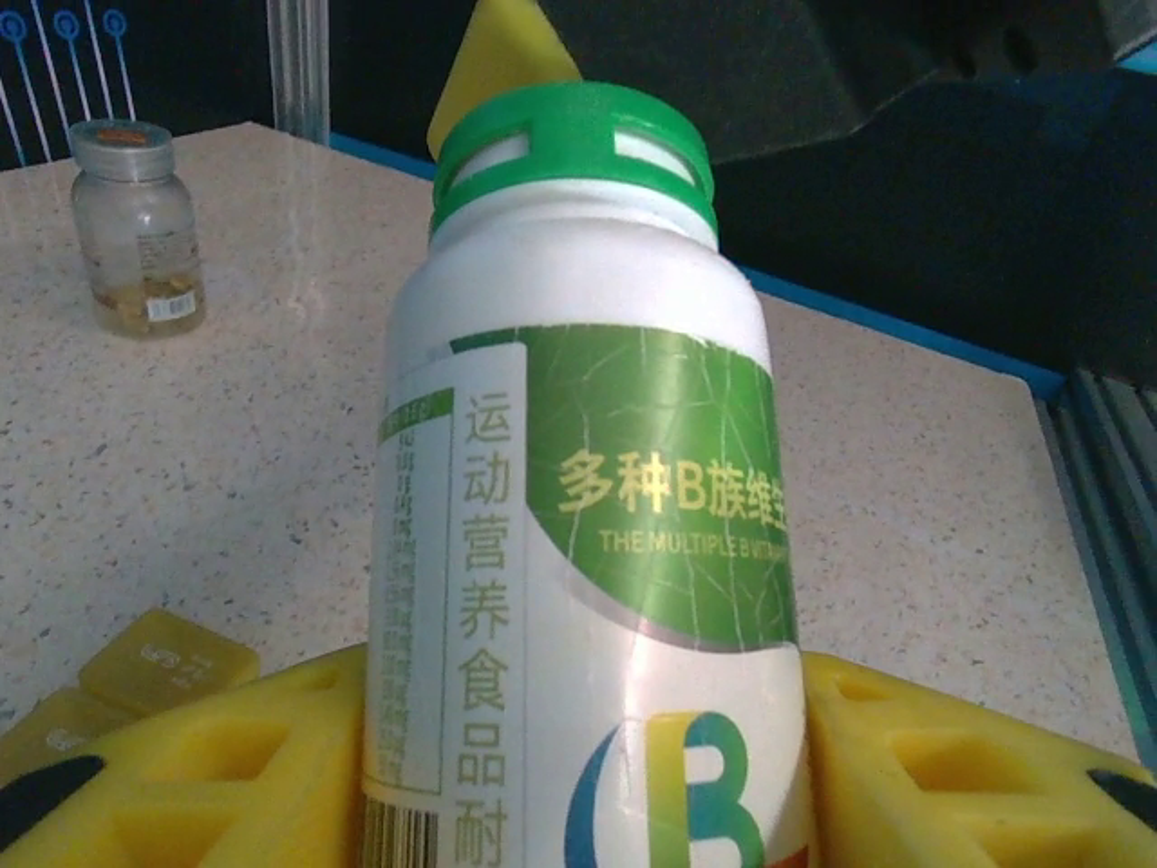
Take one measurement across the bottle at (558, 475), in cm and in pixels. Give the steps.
True size ≈ 4.3 cm
Edges: (378, 475), (780, 475)
Apparent size = 780 − 378 = 402 px
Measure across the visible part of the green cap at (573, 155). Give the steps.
True size ≈ 3.4 cm
Edges: (442, 155), (707, 155)
Apparent size = 707 − 442 = 265 px
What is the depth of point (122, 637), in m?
0.20
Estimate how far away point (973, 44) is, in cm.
9.6
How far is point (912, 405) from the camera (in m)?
0.45
